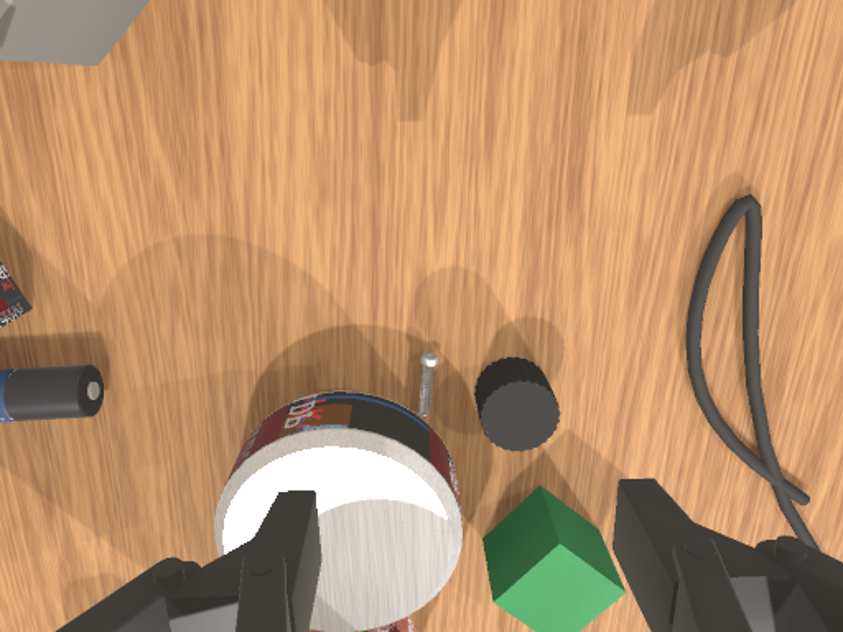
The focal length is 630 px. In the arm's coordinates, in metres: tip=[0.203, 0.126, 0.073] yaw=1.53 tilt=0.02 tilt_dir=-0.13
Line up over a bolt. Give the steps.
Bolt: pixel (427, 381)
Going straight down, the gripper lands at: (441, 336)
Offset right in the image ≈ -0.006 m
Offset up in the image ≈ -0.015 m
Image right, in the arm's axes = (cos(yaw), sin(yaw)) = (cos(1.53), sin(1.53)) = (0.041, 0.999)
Image up, in the arm's axes = (-sin(yaw), cos(yaw)) = (-0.999, 0.041)
Move = offset right × image right + offset up × image up = -0.006 × (0.041, 0.999) + (-0.015) × (-0.999, 0.041) = (0.015, -0.007) m
New position = tip + move = (0.203, 0.126) + (0.015, -0.007) = (0.218, 0.119) m
Length of the move = √(0.015² + (-0.007)²) = 0.017 m
Lined up to begin with (within 0.02 m)? 0.017 < 0.02, so yes
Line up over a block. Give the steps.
Block: pixel (550, 566)
Going straight down, the gripper lands at: (441, 336)
Offset right in the image ≈ 0.035 m
Offset up in the image ≈ -0.075 m
Image right, in the arm's axes = (cos(yaw), sin(yaw)) = (cos(1.53), sin(1.53)) = (0.041, 0.999)
Image up, in the arm's axes = (-sin(yaw), cos(yaw)) = (-0.999, 0.041)
Move = offset right × image right + offset up × image up = 0.035 × (0.041, 0.999) + (-0.075) × (-0.999, 0.041) = (0.076, 0.032) m
New position = tip + move = (0.203, 0.126) + (0.076, 0.032) = (0.279, 0.158) m
Length of the move = √(0.076² + 0.032²) = 0.082 m
Lined up to begin with (within 0.02 m)? 0.082 ≥ 0.02, so no
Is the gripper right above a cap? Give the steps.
Cap: pixel (516, 404)
Going straight down, the gripper lands at: (441, 336)
Offset right in the image ≈ 0.024 m
Offset up in the image ≈ -0.017 m
Image right, in the arm's axes = (cos(yaw), sin(yaw)) = (cos(1.53), sin(1.53)) = (0.041, 0.999)
Image up, in the arm's axes = (-sin(yaw), cos(yaw)) = (-0.999, 0.041)
Move = offset right × image right + offset up × image up = 0.024 × (0.041, 0.999) + (-0.017) × (-0.999, 0.041) = (0.018, 0.023) m
New position = tip + move = (0.203, 0.126) + (0.018, 0.023) = (0.221, 0.149) m
Length of the move = √(0.018² + 0.023²) = 0.029 m
Lined up (within 0.02 m)? 0.029 ≥ 0.02, so no
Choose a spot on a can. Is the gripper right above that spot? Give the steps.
Can: pixel (359, 499)
Going straight down, the gripper lands at: (441, 336)
Offset right in the image ≈ -0.029 m
Offset up in the image ≈ -0.042 m
Image right, in the arm's axes = (cos(yaw), sin(yaw)) = (cos(1.53), sin(1.53)) = (0.041, 0.999)
Image up, in the arm's axes = (-sin(yaw), cos(yaw)) = (-0.999, 0.041)
Move = offset right × image right + offset up × image up = -0.029 × (0.041, 0.999) + (-0.042) × (-0.999, 0.041) = (0.041, -0.031) m
New position = tip + move = (0.203, 0.126) + (0.041, -0.031) = (0.244, 0.095) m
Length of the move = √(0.041² + (-0.031)²) = 0.051 m
Lined up (within 0.02 m)? 0.051 ≥ 0.02, so no
